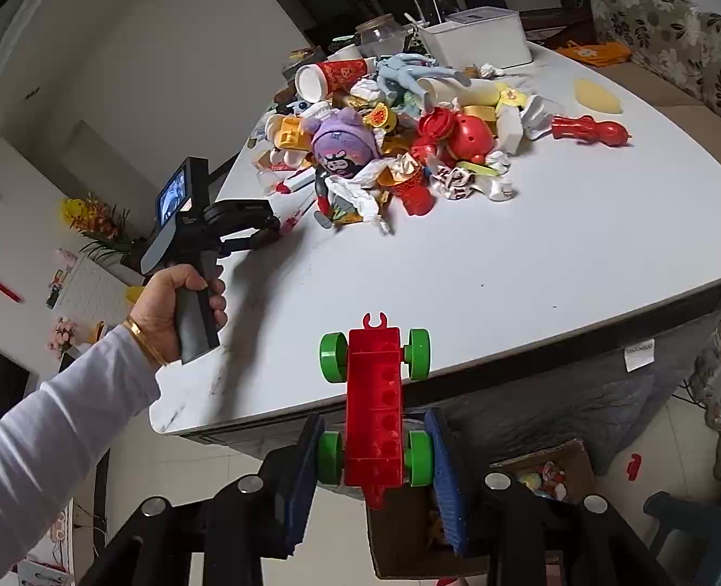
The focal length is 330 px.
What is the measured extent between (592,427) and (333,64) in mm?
649

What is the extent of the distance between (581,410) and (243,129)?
3.748 m

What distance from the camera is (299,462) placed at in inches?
3.13

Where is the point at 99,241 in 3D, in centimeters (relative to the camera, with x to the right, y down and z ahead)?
(-225.9, -54.5, 221.4)

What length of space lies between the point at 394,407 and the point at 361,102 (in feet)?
1.217

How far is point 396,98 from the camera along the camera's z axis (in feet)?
1.161

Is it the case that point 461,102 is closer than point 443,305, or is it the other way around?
point 443,305

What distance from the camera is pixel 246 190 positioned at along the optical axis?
0.626m

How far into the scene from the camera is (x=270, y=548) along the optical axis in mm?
55

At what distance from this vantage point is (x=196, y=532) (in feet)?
0.181

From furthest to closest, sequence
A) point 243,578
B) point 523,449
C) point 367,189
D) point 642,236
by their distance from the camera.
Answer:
point 523,449, point 367,189, point 642,236, point 243,578

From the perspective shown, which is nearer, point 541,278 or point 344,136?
point 541,278

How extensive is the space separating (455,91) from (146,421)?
227.3 cm

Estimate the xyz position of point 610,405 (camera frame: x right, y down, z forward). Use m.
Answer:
(0.346, 0.142, 0.345)

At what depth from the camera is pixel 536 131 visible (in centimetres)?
31.2

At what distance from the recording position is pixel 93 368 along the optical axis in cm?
21.0

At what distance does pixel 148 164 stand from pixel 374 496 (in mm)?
4371

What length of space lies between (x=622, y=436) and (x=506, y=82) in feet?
2.007

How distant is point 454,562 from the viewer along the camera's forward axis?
1.564 feet

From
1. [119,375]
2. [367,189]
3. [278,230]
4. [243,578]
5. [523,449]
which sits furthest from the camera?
[523,449]

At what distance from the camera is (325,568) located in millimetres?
784

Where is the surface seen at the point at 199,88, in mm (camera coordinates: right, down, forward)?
(-1661, -2186, 2680)

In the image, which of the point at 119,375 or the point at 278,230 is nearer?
the point at 119,375
